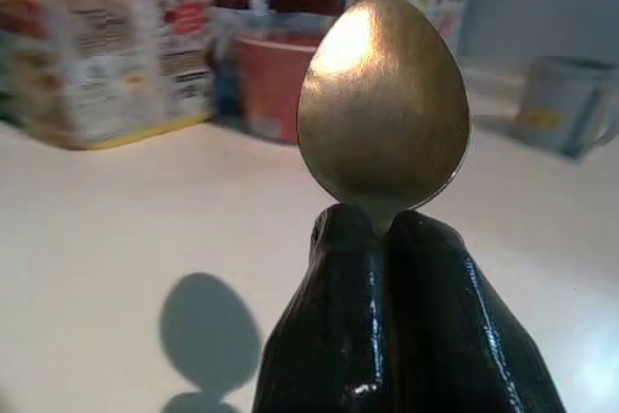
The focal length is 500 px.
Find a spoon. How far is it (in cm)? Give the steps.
Location: (384, 112)
Edge pixels: (307, 166), (452, 57)
Size in the image = √((452 − 307)² + (166 − 57)²) = 181 px
True size ≈ 4.6 cm
Depth = focal length × true size / size in the image = 500 × 4.6 / 181 = 12.7 cm
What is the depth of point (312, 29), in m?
0.482
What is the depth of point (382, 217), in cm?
11.7
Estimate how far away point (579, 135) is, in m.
0.442
